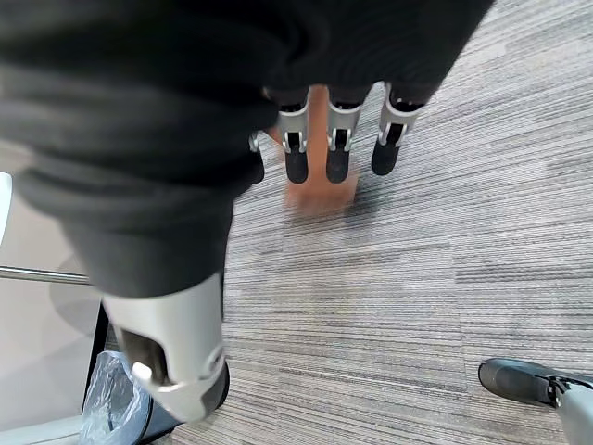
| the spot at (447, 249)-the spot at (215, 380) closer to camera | spot at (215, 380) |
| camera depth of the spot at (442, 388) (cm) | 53.8 |
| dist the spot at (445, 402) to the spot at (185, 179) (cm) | 65.1 |
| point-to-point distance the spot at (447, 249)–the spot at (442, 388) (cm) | 25.8 |
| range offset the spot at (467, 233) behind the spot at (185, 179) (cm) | 51.0 |
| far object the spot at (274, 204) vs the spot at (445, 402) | spot at (274, 204) |
